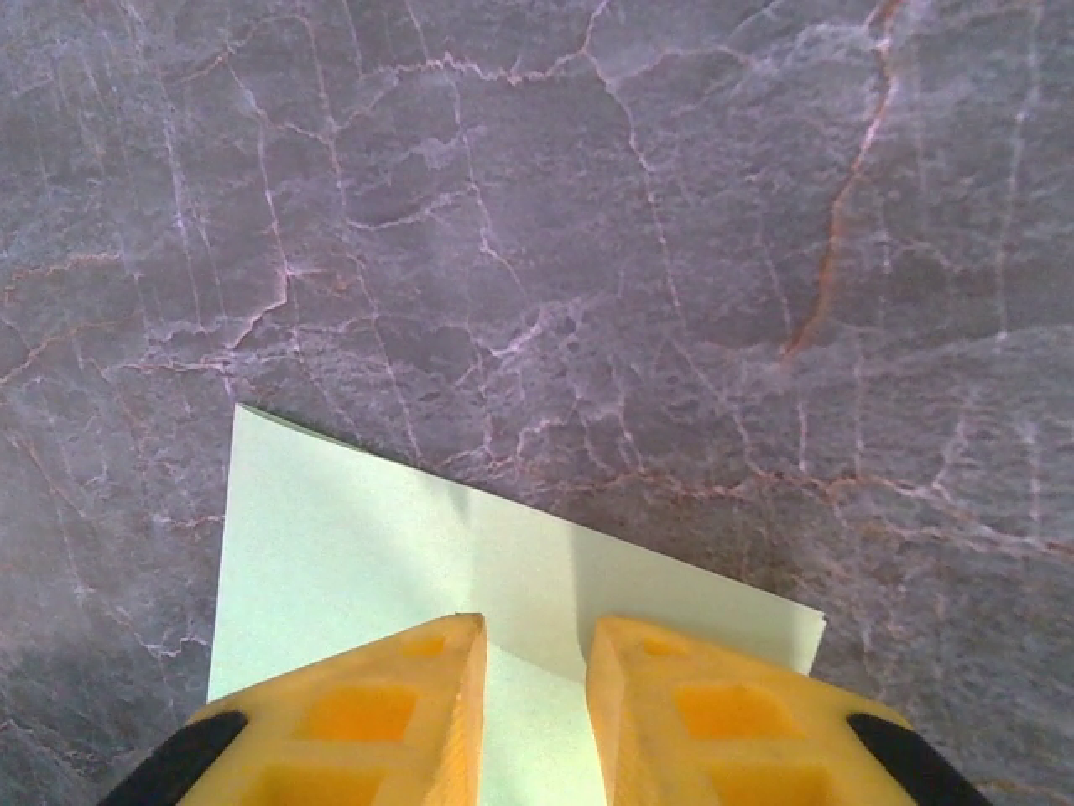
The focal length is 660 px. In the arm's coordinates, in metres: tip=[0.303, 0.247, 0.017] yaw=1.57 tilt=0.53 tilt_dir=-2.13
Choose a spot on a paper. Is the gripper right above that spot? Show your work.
Paper: pixel (370, 539)
Where the gripper would land: (551, 639)
Offset right in the image: about -0.032 m
Offset up in the image: about 0.010 m
Image right, in the arm's axes = (cos(yaw), sin(yaw)) = (cos(1.57), sin(1.57)) = (0.001, 1.000)
Image up, in the arm's axes = (-sin(yaw), cos(yaw)) = (-1.000, 0.001)
Move = offset right * image right + offset up * image up = -0.032 * (0.001, 1.000) + 0.010 * (-1.000, 0.001) = (-0.010, -0.032) m
Goal = tip + move = (0.303, 0.247) + (-0.010, -0.032) = (0.293, 0.215) m
Distance to move = sqrt((-0.010)^2 + (-0.032)^2) = 0.034 m
Lined up (within 0.02 m)? 0.034 >= 0.02, so no
